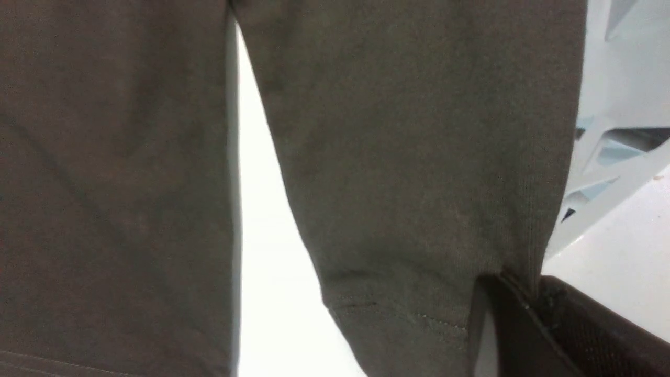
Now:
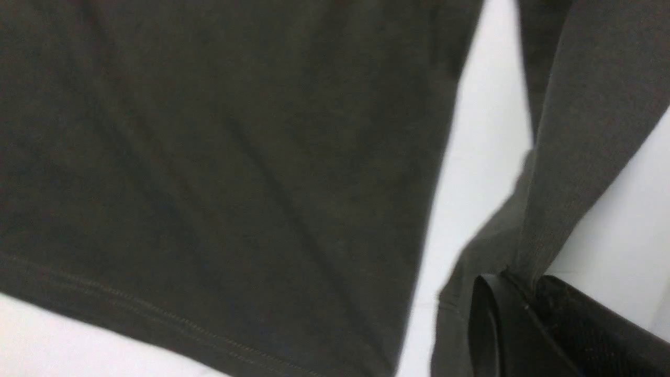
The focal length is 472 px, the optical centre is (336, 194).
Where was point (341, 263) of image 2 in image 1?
[146, 241]
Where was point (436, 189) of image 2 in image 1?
[237, 136]
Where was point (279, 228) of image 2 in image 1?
[64, 211]
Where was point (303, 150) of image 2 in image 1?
[72, 112]
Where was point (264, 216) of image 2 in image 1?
[42, 200]
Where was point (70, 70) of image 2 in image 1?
out of view
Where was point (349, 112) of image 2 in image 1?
[117, 57]
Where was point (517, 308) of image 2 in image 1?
on the gripper
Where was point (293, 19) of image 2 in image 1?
out of view
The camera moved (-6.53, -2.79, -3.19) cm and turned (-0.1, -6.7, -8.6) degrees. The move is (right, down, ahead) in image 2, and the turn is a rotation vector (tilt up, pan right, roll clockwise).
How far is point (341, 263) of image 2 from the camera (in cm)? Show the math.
In image 1: (146, 241)
Lens distortion: small
Without the rotation = (146, 241) rotated by (0.1, 6.7, 8.6) degrees = (203, 215)
Shift in x = 203 - 341 = -138 px
Pixels from centre = 203 - 336 = -133 px
Depth = (focal length × move right - pixels from centre × move ahead) / shift = (472 × (-6.53) - (-133) × (-3.19)) / (-138) = (-3082.16 - 424.27) / (-138) = -3506.43 / (-138) = 25.4 cm
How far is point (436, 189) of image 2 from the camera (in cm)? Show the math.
In image 1: (237, 136)
Lens distortion: small
Without the rotation = (237, 136) rotated by (0.1, 6.7, 8.6) degrees = (303, 126)
Shift in x = 303 - 436 = -133 px
Pixels from centre = 303 - 336 = -33 px
Depth = (focal length × move right - pixels from centre × move ahead) / shift = (472 × (-6.53) - (-33) × (-3.19)) / (-133) = (-3082.16 - 105.27) / (-133) = -3187.43 / (-133) = 24.0 cm
